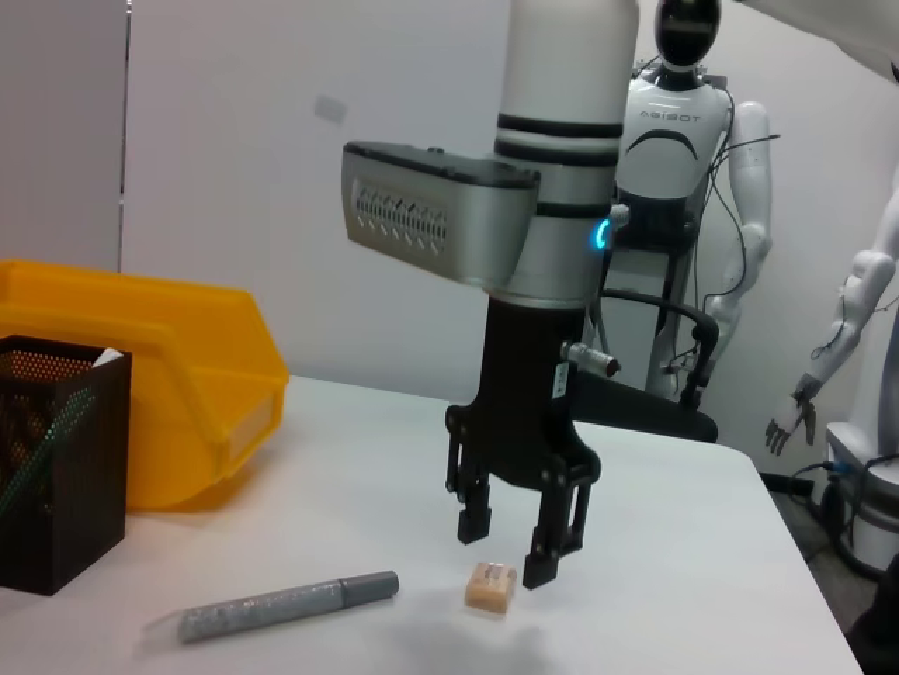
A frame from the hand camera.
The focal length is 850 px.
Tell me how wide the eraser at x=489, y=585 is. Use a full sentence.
Edge to edge, the eraser at x=489, y=585 spans 2.5 centimetres.
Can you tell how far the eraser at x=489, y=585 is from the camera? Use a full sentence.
The camera sees the eraser at x=489, y=585 at a depth of 45.6 centimetres.
